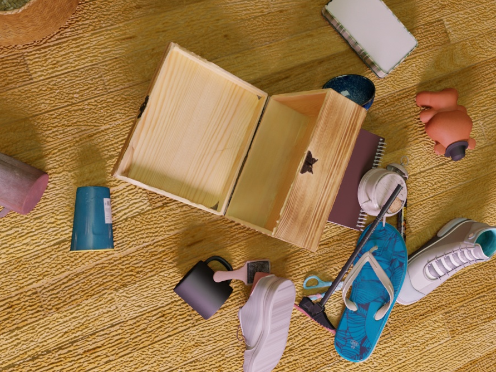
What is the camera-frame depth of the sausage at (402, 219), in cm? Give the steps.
Edge pixels: (404, 202), (404, 239)
Actual size across the view ≈ 8.1 cm
Apparent size = 239 - 202 = 37 px
Focal length ≈ 510 px
Depth = focal length · actual size / apparent size = 510 · 8.1 / 37 = 111.6 cm
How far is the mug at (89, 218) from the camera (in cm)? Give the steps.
Edge pixels: (91, 186), (91, 250)
Actual size across the view ≈ 12.2 cm
Apparent size = 250 - 186 = 64 px
Depth = focal length · actual size / apparent size = 510 · 12.2 / 64 = 97.2 cm
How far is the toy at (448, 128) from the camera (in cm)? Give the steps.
Edge pixels: (427, 91), (458, 160)
Actual size across the view ≈ 16.6 cm
Apparent size = √((458 - 427)² + (160 - 91)²) = 76 px
Depth = focal length · actual size / apparent size = 510 · 16.6 / 76 = 111.4 cm
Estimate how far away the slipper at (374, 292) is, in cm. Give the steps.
Edge pixels: (396, 229), (341, 357)
Actual size across the view ≈ 28.6 cm
Apparent size = √((396 - 341)² + (357 - 229)²) = 139 px
Depth = focal length · actual size / apparent size = 510 · 28.6 / 139 = 104.9 cm
